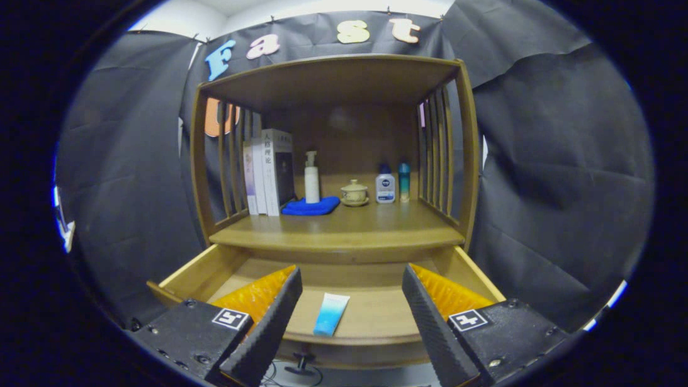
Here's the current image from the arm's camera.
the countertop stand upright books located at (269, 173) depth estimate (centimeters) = 51.1
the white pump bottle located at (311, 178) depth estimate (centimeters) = 61.8
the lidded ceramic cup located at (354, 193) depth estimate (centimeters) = 58.7
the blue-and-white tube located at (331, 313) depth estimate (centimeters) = 28.1
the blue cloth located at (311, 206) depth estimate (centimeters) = 54.1
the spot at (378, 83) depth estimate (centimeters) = 39.9
